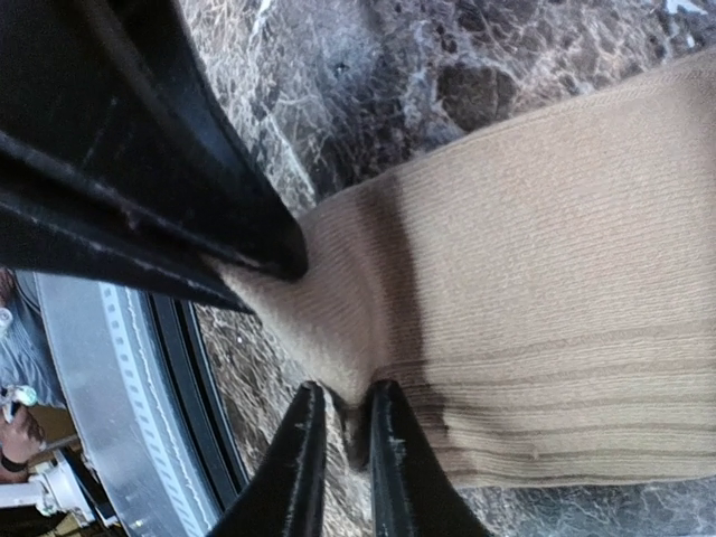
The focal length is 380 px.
How much left-right adjustment before the fingers are lined up with the tan sock?
Right: 3.4cm
how much further forward from the fingertips to the tan sock
About 1.0cm
